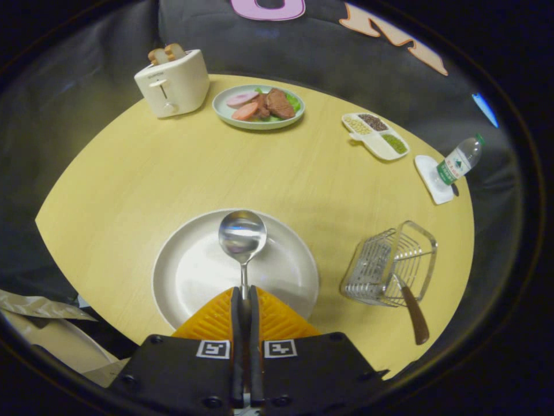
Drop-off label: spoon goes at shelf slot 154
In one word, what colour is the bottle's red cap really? Green
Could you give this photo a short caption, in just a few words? Gripper's view of a tabletop meal setup
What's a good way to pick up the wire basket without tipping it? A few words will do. Grip its frame and keep it level
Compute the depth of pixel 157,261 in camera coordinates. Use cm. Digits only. 19.7
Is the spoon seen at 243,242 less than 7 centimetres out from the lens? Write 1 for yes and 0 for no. 0
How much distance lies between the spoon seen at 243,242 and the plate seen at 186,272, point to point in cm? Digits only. 12.6
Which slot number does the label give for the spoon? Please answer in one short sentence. The label says the spoon goes at shelf slot 154.
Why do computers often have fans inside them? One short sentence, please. Fans move hot air away so the parts don't overheat.
